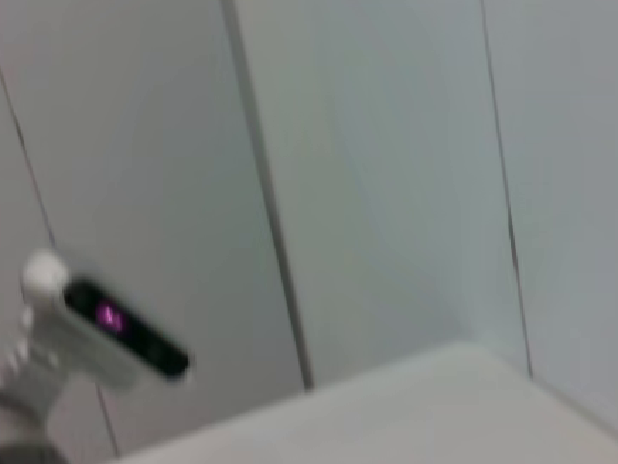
The camera is separated from the point at (222, 235) by 1.46 m.
Along the camera's viewing axis, the point at (279, 364) is 1.55 m out.
From the lens, the point at (140, 89) is about 1.37 m away.
From where the picture was taken, the point at (224, 309) is about 1.50 m away.
The z-distance from the camera to the point at (150, 160) is 1.40 m.
From the lens, the point at (242, 258) is about 1.48 m away.
The point at (202, 57) is at a depth of 1.37 m.
Measured point to point, the point at (242, 258) and the point at (279, 364) are 0.22 m apart.
